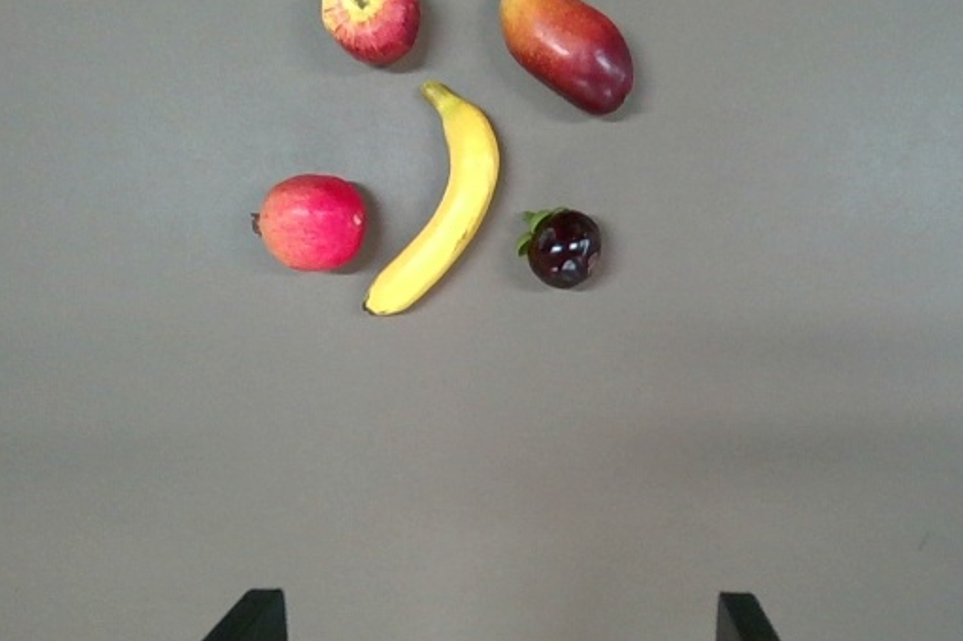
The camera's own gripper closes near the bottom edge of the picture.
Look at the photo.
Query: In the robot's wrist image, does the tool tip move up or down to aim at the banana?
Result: up
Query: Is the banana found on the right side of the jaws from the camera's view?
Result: no
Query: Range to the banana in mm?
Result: 571 mm
